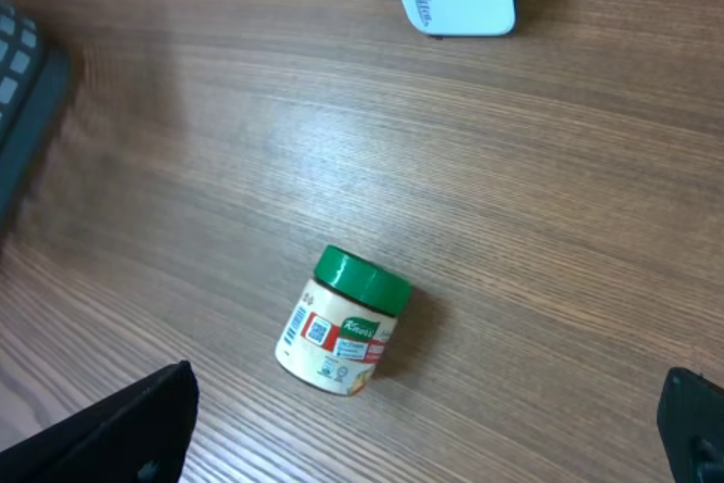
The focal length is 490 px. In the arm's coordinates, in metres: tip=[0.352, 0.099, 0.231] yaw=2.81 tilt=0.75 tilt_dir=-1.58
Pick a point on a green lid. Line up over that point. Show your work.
Green lid: pixel (347, 273)
Where the gripper would land: (531, 363)
Gap right in the image ≈ -0.105 m
Gap up in the image ≈ 0.054 m
Image right, in the arm's axes = (cos(yaw), sin(yaw)) = (cos(2.81), sin(2.81)) = (-0.946, 0.326)
Image up, in the arm's axes = (-sin(yaw), cos(yaw)) = (-0.326, -0.946)
Move = gap right × image right + gap up × image up = -0.105 × (-0.946, 0.326) + 0.054 × (-0.326, -0.946) = (0.082, -0.085) m
New position = tip + move = (0.352, 0.099) + (0.082, -0.085) = (0.434, 0.014) m
Distance to move = √(0.082² + (-0.085)²) = 0.118 m
Lined up before moving (within 0.02 m)? 0.118 ≥ 0.02, so no
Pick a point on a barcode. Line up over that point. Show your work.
Barcode: pixel (298, 319)
Where the gripper would land: (531, 363)
Gap right in the image ≈ -0.140 m
Gap up in the image ≈ 0.026 m
Image right, in the arm's axes = (cos(yaw), sin(yaw)) = (cos(2.81), sin(2.81)) = (-0.946, 0.326)
Image up, in the arm's axes = (-sin(yaw), cos(yaw)) = (-0.326, -0.946)
Move = gap right × image right + gap up × image up = -0.140 × (-0.946, 0.326) + 0.026 × (-0.326, -0.946) = (0.124, -0.070) m
New position = tip + move = (0.352, 0.099) + (0.124, -0.070) = (0.476, 0.029) m
Distance to move = √(0.124² + (-0.070)²) = 0.142 m
Lined up before moving (within 0.02 m)? 0.142 ≥ 0.02, so no
